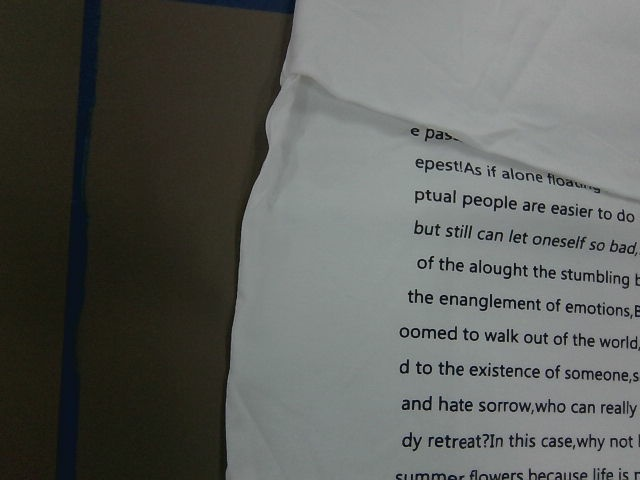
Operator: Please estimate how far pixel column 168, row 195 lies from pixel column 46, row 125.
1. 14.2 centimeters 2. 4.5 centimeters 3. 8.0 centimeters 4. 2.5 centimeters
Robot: 3
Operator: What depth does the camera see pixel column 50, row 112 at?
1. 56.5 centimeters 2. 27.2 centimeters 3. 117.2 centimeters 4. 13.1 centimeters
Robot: 2
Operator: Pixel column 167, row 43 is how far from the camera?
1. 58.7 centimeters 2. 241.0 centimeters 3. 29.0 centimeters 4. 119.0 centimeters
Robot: 3
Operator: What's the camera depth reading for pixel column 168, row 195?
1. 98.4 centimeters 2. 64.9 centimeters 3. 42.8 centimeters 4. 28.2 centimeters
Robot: 4
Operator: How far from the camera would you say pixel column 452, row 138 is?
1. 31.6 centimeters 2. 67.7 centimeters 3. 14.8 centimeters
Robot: 1
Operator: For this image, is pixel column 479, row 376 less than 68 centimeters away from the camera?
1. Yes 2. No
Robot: 1
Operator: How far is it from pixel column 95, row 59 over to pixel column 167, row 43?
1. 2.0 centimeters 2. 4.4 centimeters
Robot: 2
